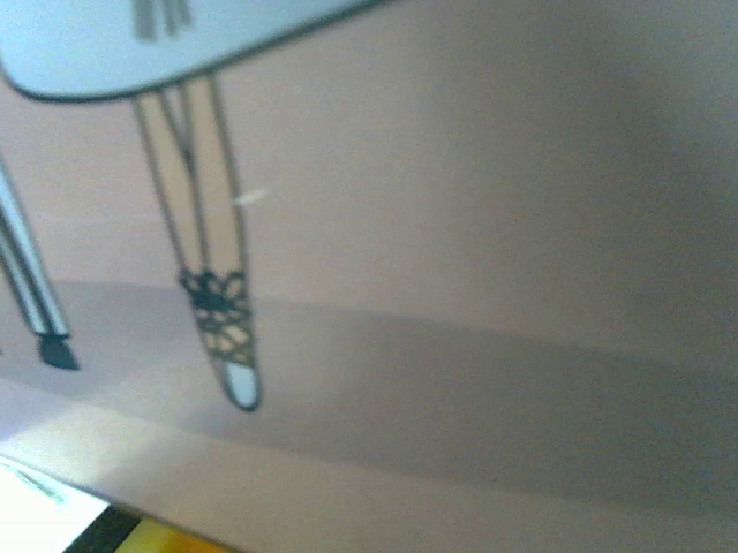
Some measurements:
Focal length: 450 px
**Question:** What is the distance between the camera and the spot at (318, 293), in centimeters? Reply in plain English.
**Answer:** In this image, the depth of the spot at (318, 293) is roughly 14.3 centimeters.

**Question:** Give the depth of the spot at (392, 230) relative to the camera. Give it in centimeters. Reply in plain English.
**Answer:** Measured from the camera, the spot at (392, 230) is 12.3 centimeters away.

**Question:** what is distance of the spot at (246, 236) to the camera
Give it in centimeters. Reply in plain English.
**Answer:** The spot at (246, 236) lies at roughly 14.8 centimeters from the camera.

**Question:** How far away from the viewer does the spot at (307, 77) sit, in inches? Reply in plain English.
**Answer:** The camera sees the spot at (307, 77) at a depth of 4.6 inches.

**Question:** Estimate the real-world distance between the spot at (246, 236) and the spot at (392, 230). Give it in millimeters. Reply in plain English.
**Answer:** The Euclidean distance from the spot at (246, 236) to the spot at (392, 230) measures 52 millimeters.

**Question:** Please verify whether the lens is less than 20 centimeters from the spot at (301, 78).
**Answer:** Yes.

